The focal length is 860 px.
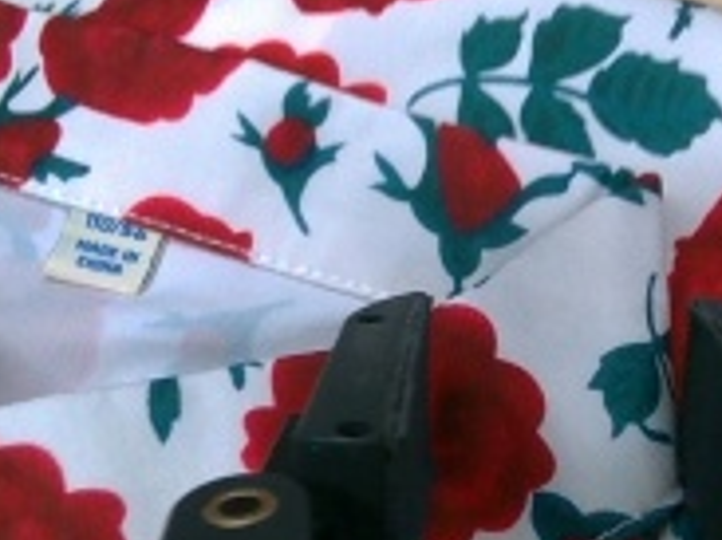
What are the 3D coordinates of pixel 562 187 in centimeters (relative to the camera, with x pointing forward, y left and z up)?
(10.1, -2.4, 1.0)

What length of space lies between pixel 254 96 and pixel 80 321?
0.139ft

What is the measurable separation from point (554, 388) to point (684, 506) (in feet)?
0.063

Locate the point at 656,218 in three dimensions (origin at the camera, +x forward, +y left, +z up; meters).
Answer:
(0.097, -0.035, 0.006)

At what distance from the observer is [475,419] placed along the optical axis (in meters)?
0.091

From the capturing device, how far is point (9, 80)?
13.9cm

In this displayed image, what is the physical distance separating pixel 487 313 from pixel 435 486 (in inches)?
0.78

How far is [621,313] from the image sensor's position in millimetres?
93

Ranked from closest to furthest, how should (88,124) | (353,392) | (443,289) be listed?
(353,392) < (443,289) < (88,124)

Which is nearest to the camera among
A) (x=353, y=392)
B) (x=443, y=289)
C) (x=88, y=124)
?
(x=353, y=392)

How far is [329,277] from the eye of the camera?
0.102 m

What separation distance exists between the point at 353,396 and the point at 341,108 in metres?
0.062

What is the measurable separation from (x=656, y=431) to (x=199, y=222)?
0.207 ft

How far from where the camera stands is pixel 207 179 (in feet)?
0.415

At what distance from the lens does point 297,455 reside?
6.9cm

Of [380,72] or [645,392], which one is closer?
[645,392]

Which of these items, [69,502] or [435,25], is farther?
[435,25]

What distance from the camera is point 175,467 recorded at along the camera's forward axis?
93mm

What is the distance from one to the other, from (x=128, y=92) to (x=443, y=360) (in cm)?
6.9

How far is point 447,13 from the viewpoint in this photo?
0.138 meters

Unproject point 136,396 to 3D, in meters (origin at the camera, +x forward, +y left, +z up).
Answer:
(0.096, 0.024, -0.014)

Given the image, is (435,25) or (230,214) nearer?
(230,214)

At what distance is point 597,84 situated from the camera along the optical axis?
0.129 m
